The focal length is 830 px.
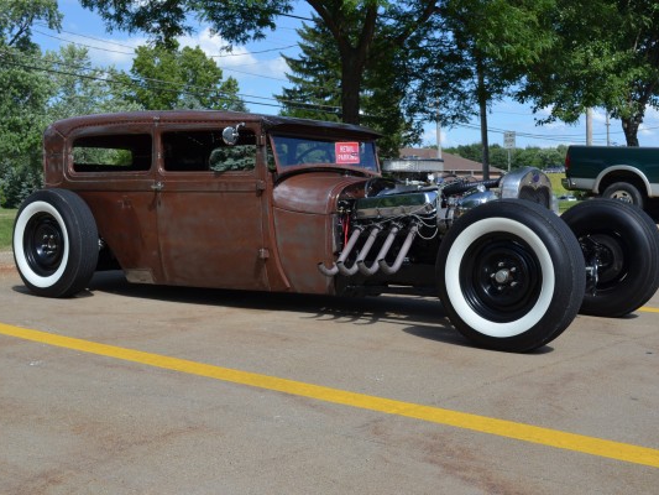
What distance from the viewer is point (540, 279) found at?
5171mm

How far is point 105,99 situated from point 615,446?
52.9 m

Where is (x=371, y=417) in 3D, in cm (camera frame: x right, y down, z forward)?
(20, 80, 395)

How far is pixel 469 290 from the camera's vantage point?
5512 millimetres

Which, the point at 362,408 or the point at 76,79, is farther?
the point at 76,79

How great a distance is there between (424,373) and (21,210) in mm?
4512

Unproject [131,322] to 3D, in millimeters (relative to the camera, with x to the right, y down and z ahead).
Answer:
(-1494, 565, 6324)

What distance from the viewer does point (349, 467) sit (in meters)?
3.33

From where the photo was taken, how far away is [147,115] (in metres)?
7.13

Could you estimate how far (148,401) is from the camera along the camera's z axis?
421cm

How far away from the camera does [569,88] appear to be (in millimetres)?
16582

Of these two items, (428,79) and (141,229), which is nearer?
(141,229)

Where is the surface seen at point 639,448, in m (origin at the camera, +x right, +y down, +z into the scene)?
(1.31, 0.85, 3.51)

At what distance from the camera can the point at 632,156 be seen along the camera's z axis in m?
15.2

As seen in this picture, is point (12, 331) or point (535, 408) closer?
point (535, 408)

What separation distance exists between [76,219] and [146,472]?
4.28 meters

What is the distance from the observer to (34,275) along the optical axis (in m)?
7.56

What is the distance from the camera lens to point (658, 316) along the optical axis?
6.67m

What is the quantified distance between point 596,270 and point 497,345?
4.98ft

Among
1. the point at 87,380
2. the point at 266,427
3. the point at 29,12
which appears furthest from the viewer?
the point at 29,12

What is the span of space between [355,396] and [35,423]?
1550mm

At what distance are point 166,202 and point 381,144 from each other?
17005mm

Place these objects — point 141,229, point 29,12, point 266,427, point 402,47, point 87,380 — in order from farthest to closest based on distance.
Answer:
point 29,12, point 402,47, point 141,229, point 87,380, point 266,427
